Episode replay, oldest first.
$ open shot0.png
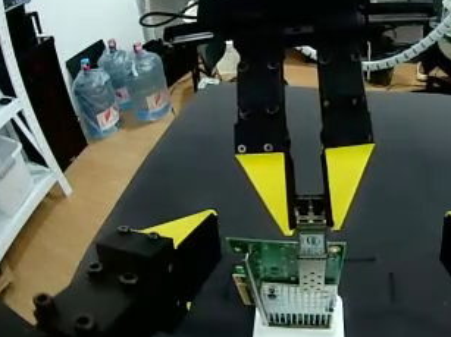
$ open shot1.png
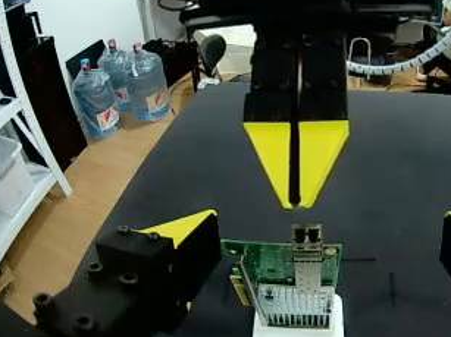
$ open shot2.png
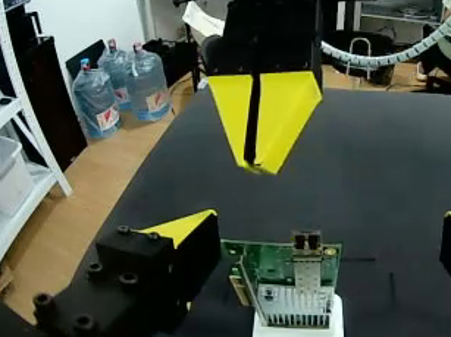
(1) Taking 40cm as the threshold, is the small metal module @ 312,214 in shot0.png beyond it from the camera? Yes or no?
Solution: No.
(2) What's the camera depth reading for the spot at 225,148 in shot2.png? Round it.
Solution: It's roughly 47cm from the lens.
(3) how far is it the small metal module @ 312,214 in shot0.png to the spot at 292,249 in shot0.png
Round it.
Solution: Straight line: 3cm.
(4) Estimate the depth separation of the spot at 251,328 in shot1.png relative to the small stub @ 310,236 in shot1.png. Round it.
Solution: Estimated 11cm.
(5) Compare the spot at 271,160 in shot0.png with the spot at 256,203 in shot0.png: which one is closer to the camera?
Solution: The spot at 271,160 in shot0.png, I think.
